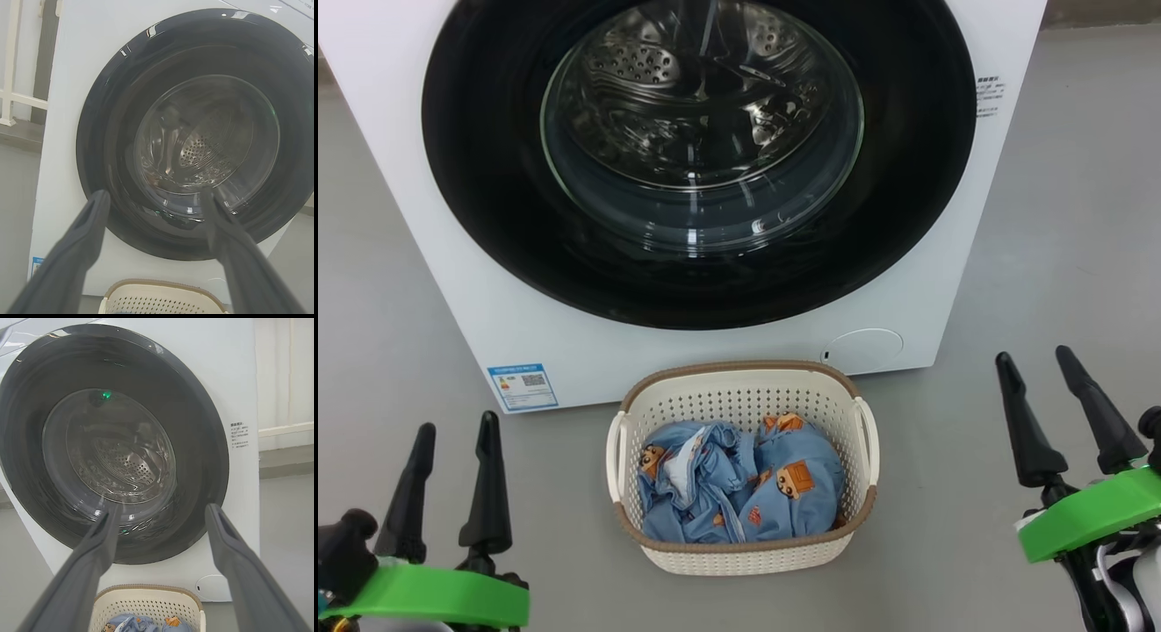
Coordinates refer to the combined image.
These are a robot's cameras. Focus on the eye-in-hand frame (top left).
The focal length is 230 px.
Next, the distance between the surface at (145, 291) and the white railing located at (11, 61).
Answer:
109.8cm.
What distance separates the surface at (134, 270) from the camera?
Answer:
53.9cm.
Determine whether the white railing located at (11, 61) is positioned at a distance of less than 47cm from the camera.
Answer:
No.
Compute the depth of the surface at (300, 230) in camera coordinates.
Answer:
124.0cm.
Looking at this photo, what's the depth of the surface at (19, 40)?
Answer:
101.5cm.
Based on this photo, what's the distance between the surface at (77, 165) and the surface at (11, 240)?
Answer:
44.8cm.
